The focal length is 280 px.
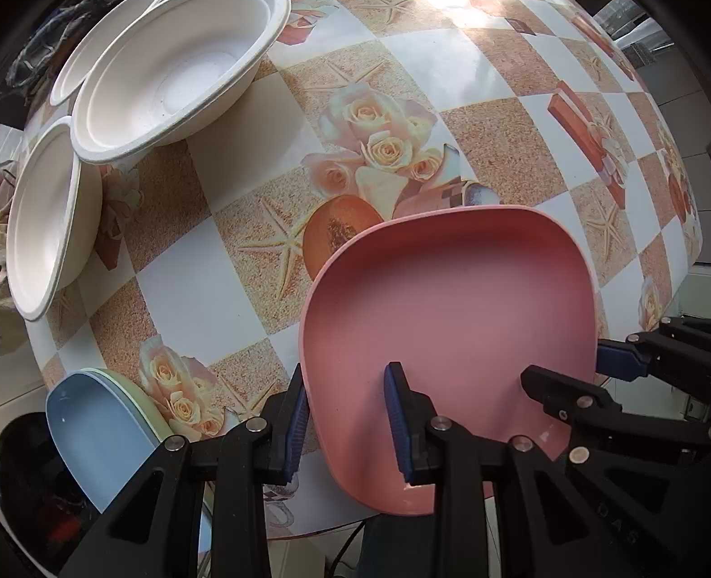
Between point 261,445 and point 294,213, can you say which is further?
point 294,213

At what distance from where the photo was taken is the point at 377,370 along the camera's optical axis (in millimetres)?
127

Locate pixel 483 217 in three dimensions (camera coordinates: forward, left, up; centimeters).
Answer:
(11.6, -5.9, 3.3)

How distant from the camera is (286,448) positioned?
0.068 m

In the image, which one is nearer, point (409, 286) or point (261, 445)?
point (261, 445)

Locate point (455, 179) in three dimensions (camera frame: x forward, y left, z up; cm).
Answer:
(12.1, -4.9, 5.4)

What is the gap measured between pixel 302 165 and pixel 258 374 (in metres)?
0.102

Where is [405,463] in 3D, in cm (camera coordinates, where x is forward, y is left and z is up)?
(6.7, -1.5, -5.0)

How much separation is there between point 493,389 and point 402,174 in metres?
0.119

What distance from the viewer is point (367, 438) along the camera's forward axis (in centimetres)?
12.2

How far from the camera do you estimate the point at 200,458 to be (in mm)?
61

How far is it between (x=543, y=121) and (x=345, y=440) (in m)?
0.215

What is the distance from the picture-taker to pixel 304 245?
122 millimetres

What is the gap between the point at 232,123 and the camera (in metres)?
0.118

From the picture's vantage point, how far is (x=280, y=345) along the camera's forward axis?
0.405 feet

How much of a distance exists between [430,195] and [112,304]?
19.0 cm

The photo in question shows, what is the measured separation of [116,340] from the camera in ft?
0.402

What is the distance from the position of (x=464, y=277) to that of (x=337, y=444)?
0.100m

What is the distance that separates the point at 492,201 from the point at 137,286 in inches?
7.70

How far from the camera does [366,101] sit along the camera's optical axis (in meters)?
0.118

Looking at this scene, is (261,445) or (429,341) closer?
(261,445)
